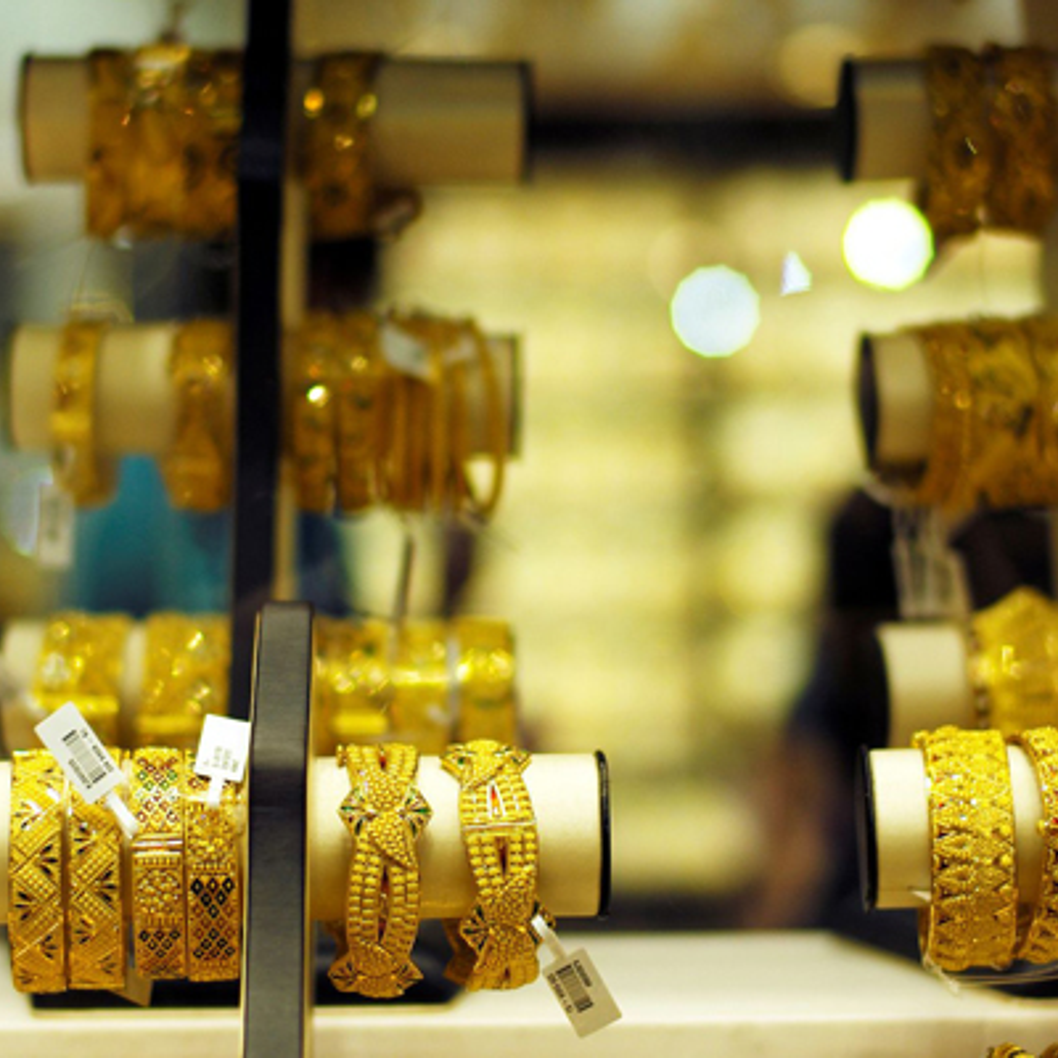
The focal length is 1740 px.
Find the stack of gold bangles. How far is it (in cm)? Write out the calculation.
Position in the image: (990, 850)
Edge pixels: (1009, 964), (1038, 728)
Apparent size = √((1038 − 1009)² + (964 − 728)²) = 238 px
Physical size ≈ 6.4 cm
Depth = focal length × physical size / apparent size = 1740 × 6.4 / 238 = 46.8 cm
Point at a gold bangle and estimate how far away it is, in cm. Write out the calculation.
Position in the image: (382, 871)
Edge pixels: (376, 998), (387, 744)
Apparent size = √((387 − 376)² + (998 − 744)²) = 254 px
Physical size ≈ 6.7 cm
Depth = focal length × physical size / apparent size = 1740 × 6.7 / 254 = 45.9 cm
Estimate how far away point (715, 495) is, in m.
0.65
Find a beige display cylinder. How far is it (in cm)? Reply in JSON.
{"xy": [334, 845], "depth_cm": 47.1}
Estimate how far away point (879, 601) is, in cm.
64.7
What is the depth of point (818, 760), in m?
0.64
